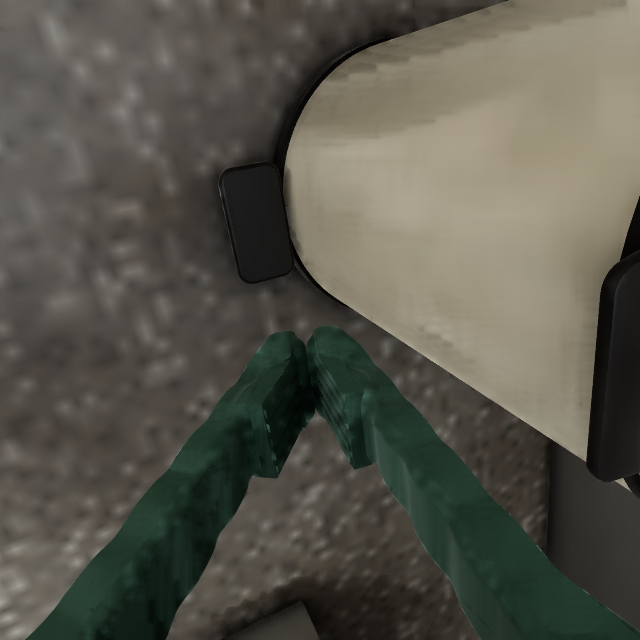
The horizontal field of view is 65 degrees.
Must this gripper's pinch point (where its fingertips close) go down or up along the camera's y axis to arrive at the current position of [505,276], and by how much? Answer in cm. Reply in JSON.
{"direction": "up", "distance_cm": 3.4}

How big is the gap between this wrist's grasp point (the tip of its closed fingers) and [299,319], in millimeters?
321

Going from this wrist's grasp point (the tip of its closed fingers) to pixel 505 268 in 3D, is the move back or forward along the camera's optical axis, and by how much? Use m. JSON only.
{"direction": "forward", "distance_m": 0.019}

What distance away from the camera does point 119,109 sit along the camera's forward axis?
1.246 ft

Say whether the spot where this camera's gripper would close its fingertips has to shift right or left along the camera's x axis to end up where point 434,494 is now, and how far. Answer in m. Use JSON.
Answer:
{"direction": "right", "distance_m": 0.026}

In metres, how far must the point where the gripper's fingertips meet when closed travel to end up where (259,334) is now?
0.313

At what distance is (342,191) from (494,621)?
271 millimetres

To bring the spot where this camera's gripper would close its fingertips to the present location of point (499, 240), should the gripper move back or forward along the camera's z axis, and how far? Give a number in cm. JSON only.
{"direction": "forward", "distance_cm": 2.0}

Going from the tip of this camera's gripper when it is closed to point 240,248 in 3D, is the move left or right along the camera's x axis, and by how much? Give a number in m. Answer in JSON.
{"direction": "left", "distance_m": 0.061}

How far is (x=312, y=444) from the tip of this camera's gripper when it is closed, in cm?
39.4

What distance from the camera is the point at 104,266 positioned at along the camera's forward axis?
41.0cm

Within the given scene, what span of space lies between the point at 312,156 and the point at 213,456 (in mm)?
288

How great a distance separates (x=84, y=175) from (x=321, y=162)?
0.606ft

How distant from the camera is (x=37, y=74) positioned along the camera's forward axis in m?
0.353

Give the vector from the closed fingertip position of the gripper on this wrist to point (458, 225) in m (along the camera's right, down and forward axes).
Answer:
(0.063, -0.058, 0.042)

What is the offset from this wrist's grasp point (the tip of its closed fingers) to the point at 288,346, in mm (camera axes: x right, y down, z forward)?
(-7, -9, -18)

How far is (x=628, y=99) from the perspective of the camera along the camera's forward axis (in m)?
0.155

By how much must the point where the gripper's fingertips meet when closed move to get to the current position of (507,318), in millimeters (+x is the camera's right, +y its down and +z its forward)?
(78, -18, 26)

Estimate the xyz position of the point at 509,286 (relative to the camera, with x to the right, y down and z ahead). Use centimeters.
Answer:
(7.4, -1.3, 19.5)

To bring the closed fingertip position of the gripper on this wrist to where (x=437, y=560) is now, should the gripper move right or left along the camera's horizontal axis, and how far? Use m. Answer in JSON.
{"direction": "right", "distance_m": 0.027}
